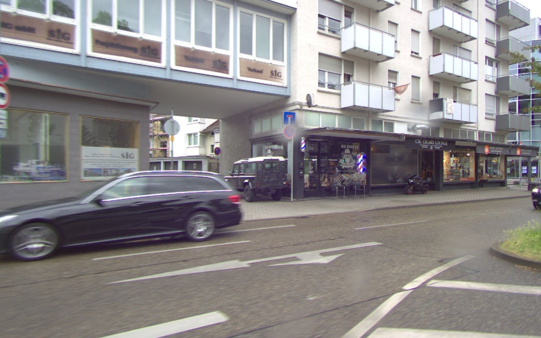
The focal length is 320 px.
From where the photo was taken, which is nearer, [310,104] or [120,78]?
[120,78]

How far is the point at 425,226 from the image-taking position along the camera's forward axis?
26.6ft

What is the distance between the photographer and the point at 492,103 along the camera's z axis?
25.4 metres

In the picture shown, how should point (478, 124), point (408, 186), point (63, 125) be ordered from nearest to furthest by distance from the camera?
point (63, 125) < point (408, 186) < point (478, 124)

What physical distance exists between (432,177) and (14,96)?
22767 mm

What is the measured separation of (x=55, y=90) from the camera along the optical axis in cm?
1129

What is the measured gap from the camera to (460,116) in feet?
67.9

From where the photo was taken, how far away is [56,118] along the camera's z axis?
44.1 ft

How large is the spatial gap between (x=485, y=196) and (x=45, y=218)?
20.1 m

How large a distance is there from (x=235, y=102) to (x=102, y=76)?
7435 millimetres

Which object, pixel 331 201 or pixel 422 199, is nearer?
pixel 331 201

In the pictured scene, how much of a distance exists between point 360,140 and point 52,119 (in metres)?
14.8

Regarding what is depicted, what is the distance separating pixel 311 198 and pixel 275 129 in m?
4.12

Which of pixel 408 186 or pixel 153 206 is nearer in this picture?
pixel 153 206

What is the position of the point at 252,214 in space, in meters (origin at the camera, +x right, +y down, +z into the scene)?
(-0.42, 1.03, 7.50)

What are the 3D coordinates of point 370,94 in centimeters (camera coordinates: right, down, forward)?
(520, -370, 1626)

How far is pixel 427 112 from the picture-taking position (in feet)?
66.6

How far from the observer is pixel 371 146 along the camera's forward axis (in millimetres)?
18060

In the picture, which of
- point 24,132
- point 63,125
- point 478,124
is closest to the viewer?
point 63,125

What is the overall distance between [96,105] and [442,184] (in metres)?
21.7

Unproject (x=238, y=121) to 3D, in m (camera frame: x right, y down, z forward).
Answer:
(-2.07, -2.96, 20.65)

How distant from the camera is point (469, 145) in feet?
77.1

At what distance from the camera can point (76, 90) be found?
458 inches
